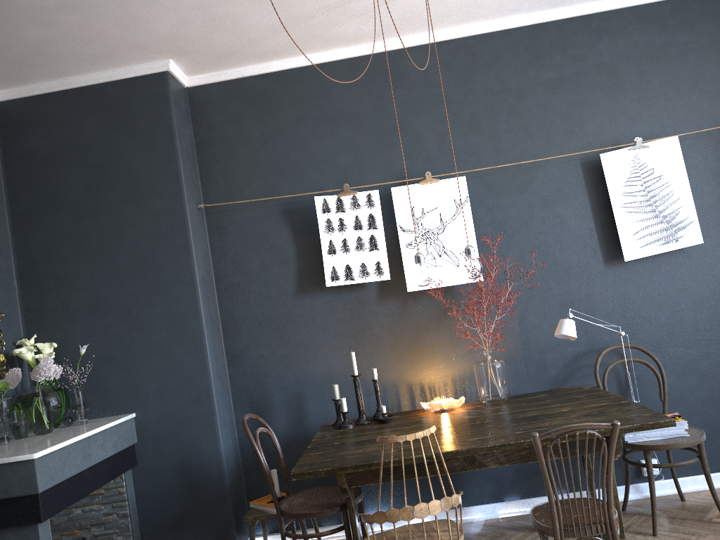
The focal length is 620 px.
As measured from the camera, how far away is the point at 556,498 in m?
2.39

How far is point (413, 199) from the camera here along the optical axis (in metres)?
3.79

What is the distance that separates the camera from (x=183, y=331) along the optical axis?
3649mm

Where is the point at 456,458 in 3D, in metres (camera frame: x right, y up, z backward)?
(0.44, -0.81, -2.83)

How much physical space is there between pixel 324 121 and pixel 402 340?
1461 millimetres

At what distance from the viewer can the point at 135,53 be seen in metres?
3.55

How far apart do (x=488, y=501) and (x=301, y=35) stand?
3.00 m

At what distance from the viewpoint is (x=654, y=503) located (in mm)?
3172

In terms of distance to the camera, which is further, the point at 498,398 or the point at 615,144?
the point at 615,144

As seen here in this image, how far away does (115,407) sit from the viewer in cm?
366

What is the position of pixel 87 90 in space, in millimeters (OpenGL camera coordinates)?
(-1636, 1139, -3744)

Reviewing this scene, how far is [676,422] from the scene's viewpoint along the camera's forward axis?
324 cm

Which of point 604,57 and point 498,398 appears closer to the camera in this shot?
point 498,398

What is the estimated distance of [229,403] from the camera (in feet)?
12.7

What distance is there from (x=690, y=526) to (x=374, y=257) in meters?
2.21

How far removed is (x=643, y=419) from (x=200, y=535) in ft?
8.17

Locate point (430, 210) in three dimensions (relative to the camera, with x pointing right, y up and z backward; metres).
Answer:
(0.43, 0.42, -3.78)

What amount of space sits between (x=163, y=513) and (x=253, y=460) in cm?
59

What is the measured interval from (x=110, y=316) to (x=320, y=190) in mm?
1472

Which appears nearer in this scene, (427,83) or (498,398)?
(498,398)

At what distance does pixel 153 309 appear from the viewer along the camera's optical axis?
3.67 m
